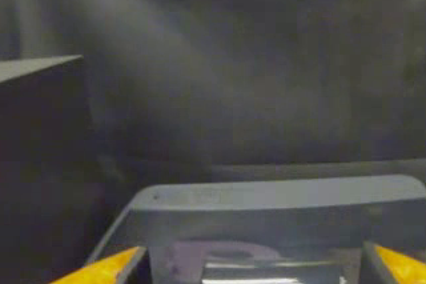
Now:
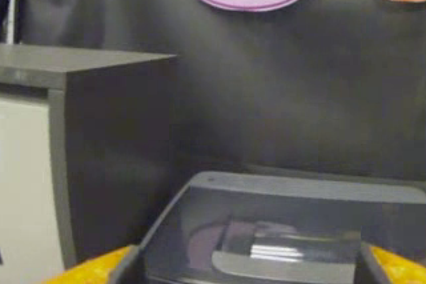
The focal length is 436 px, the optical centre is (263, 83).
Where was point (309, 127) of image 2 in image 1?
[273, 112]
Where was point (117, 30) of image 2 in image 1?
[34, 31]
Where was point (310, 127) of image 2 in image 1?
[275, 112]
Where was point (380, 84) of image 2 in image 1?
[349, 51]
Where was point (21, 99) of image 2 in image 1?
out of view
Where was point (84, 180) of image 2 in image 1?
out of view
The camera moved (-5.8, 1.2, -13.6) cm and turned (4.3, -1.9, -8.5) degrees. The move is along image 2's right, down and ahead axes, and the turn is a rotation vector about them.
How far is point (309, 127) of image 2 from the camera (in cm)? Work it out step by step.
In image 1: (273, 112)
Lens distortion: too large to triangulate
Estimated depth: about 79.4 cm
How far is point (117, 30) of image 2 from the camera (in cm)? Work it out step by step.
In image 1: (34, 31)
Lens distortion: too large to triangulate
Estimated depth: about 80.5 cm
